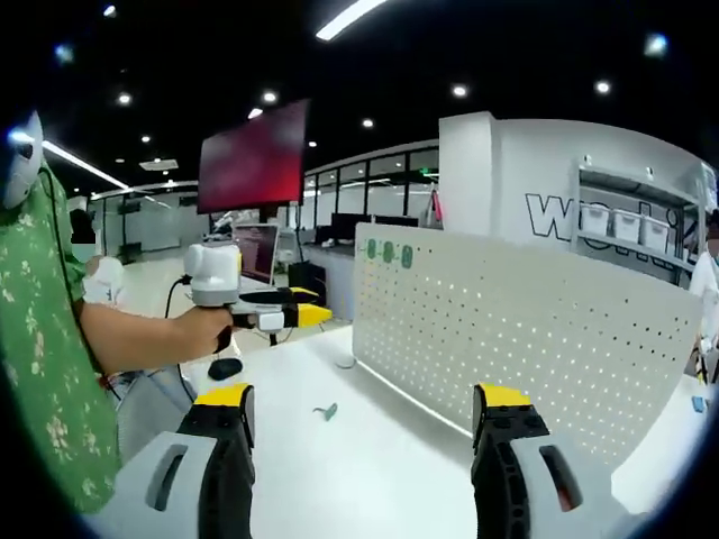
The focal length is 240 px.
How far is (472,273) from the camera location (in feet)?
1.125

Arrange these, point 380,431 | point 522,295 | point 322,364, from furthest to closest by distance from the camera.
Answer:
point 322,364 > point 380,431 > point 522,295

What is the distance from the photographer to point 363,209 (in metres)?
4.753

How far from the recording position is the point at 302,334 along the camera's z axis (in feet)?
7.777

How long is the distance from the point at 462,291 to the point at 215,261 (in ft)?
1.170

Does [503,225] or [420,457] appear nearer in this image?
[420,457]

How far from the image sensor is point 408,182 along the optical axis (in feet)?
12.665

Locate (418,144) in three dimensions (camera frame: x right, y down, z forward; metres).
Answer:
(0.937, -2.261, 3.485)

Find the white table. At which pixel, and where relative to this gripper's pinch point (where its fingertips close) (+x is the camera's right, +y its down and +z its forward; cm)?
[372, 472], offset (0.4, 26.5, 16.7)

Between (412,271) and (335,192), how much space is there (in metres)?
5.152

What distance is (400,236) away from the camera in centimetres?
45.2

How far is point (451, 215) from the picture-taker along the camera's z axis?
2.580 metres

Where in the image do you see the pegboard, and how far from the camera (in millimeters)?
(528, 331), 274 millimeters

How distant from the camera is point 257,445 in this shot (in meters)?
0.321

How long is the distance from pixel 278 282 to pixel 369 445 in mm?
3849

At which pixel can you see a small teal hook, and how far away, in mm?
(326, 412), 416 mm

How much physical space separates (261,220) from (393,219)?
124.33 inches

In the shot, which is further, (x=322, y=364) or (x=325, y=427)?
(x=322, y=364)

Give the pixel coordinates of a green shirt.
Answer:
(51, 337)

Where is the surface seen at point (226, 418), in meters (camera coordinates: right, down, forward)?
(-0.054, 0.056, 0.071)

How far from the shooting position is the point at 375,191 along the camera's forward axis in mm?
4495
